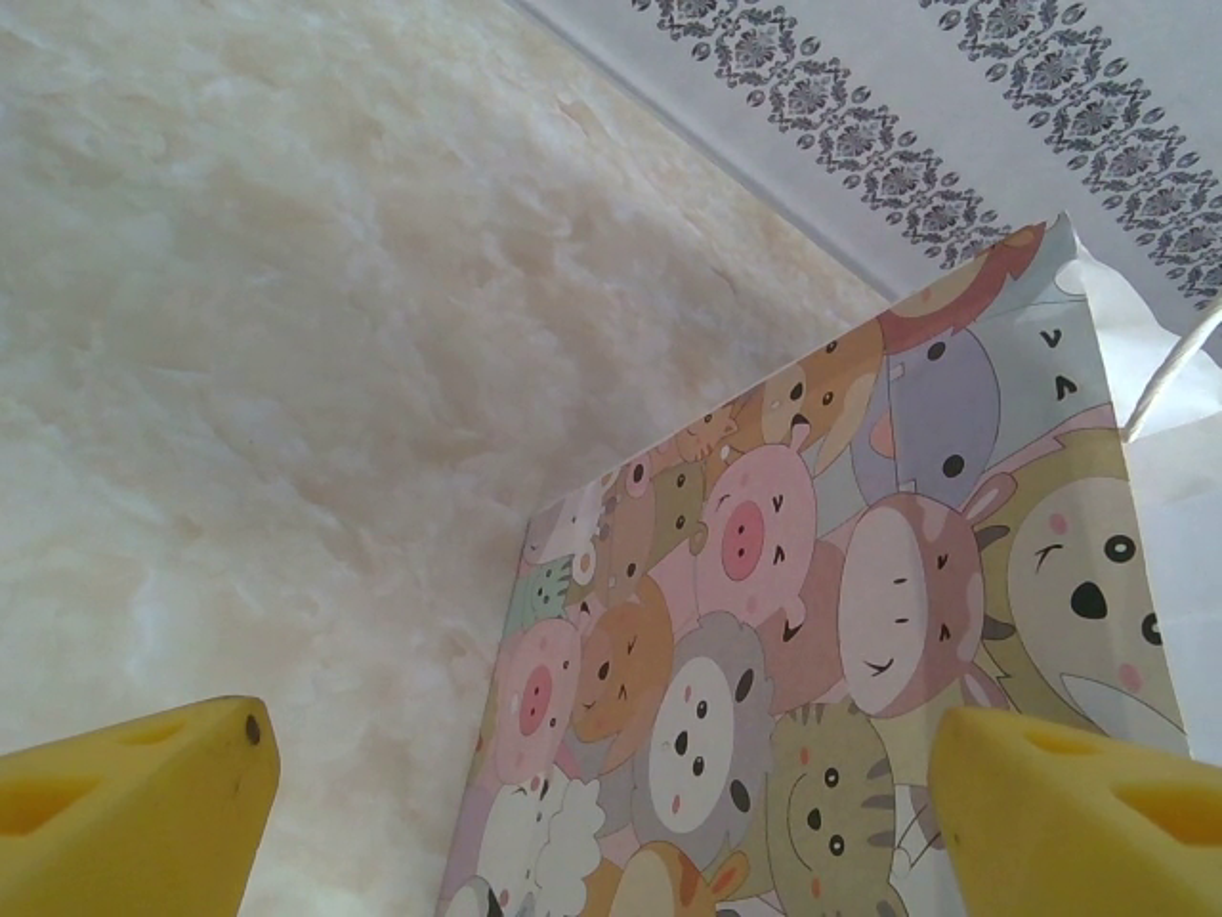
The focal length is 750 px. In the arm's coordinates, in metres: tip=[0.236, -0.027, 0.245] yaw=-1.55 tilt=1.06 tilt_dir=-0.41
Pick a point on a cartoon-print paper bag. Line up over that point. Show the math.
Cartoon-print paper bag: at (888, 539)
Going straight down, the gripper lands at: (206, 795)
Offset right in the picture ≈ 0.104 m
Offset up in the picture ≈ 0.055 m
Picture right, in the arm's axes = (cos(yaw), sin(yaw)) = (cos(-1.55), sin(-1.55)) = (0.021, -1.000)
Picture up, in the arm's axes = (-sin(yaw), cos(yaw)) = (1.000, 0.021)
Move = offset right * picture right + offset up * picture up = 0.104 * (0.021, -1.000) + 0.055 * (1.000, 0.021) = (0.057, -0.103) m
Target = tip + move = (0.236, -0.027) + (0.057, -0.103) = (0.293, -0.130) m
Distance to move = sqrt(0.057^2 + (-0.103)^2) = 0.118 m
Lined up before the move (within 0.02 m)? 0.118 >= 0.02, so no
